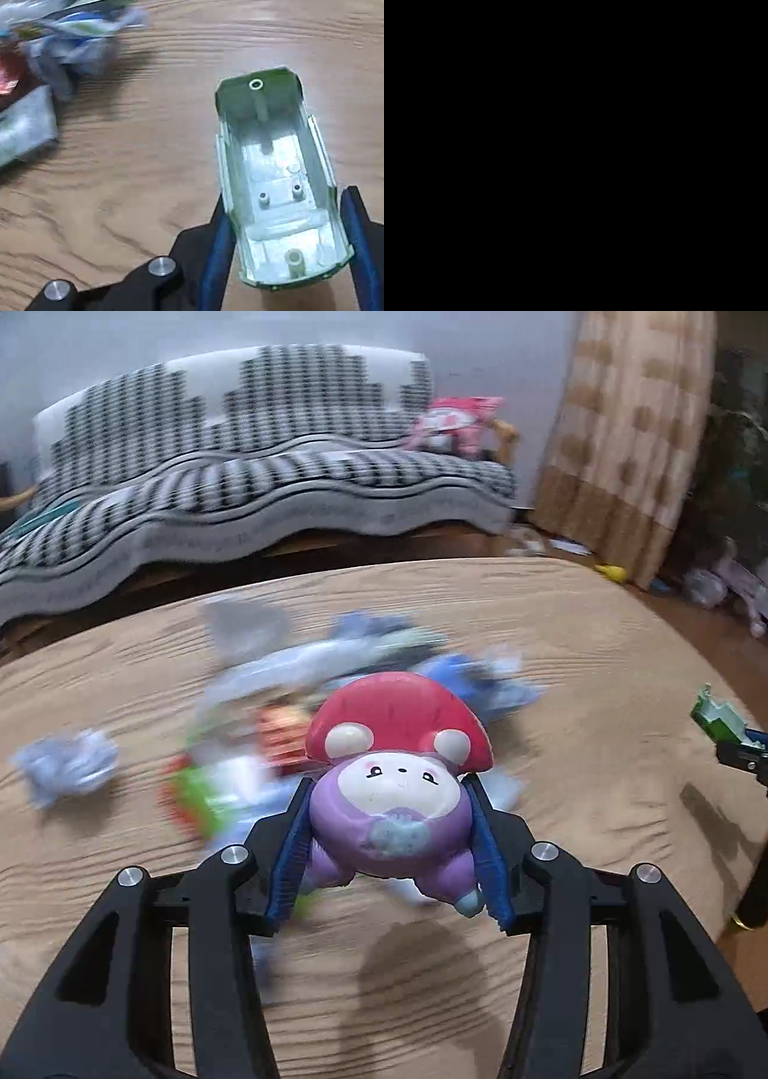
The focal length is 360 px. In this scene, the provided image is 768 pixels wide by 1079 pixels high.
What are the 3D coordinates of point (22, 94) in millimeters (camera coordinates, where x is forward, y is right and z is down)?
(300, -160, -50)

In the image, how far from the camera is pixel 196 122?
23.6 centimetres

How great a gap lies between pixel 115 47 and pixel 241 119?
0.183 m

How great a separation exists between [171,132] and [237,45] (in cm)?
8.9

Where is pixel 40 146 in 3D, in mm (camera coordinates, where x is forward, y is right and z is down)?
(254, -117, -4)

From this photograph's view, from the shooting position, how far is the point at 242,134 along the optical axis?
13.3 centimetres

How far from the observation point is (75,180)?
0.239 m

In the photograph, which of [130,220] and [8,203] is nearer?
[130,220]

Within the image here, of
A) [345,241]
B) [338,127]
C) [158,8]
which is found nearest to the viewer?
[345,241]

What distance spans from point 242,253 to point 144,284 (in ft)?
0.122

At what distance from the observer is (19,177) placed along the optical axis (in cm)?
25.8

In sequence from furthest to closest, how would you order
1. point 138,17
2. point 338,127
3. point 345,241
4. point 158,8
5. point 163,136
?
point 158,8 → point 138,17 → point 163,136 → point 338,127 → point 345,241

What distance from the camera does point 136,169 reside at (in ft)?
0.754

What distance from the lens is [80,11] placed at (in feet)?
1.009

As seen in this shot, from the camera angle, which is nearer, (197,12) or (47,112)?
(47,112)

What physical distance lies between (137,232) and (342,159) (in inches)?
5.04

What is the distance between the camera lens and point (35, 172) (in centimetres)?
25.5

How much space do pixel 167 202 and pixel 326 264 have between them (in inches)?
5.03

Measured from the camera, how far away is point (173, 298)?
0.260 feet

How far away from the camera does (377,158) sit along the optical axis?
186 mm

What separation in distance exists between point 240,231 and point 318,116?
0.132 meters

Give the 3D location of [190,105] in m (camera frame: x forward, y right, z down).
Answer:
(0.245, -0.001, -0.034)

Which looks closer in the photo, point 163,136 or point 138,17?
point 163,136
